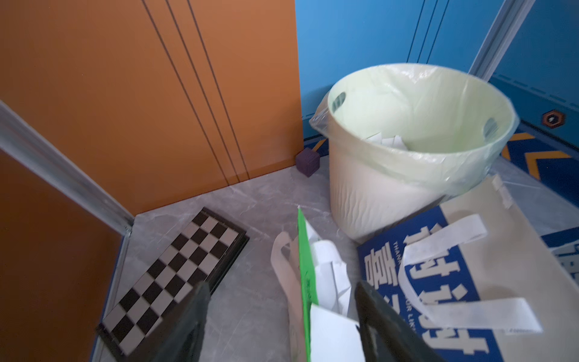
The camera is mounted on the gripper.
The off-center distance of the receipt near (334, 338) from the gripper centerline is two inches right.
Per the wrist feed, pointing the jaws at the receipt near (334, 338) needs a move down.
